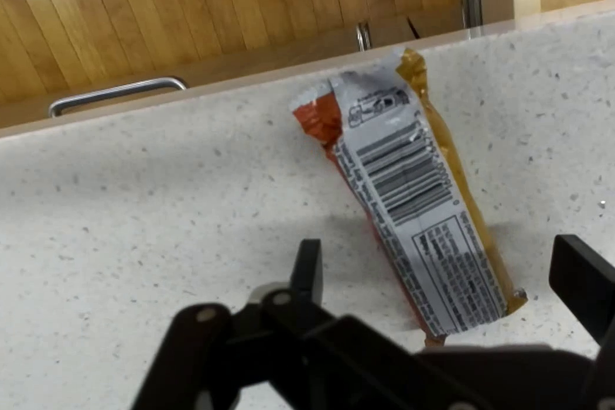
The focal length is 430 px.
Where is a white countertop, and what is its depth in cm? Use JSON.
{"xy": [124, 246], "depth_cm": 20.1}
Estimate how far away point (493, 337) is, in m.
0.21
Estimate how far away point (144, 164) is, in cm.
18.1
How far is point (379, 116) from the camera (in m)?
0.14
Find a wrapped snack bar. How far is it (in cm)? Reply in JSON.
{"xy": [413, 199], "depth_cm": 15.1}
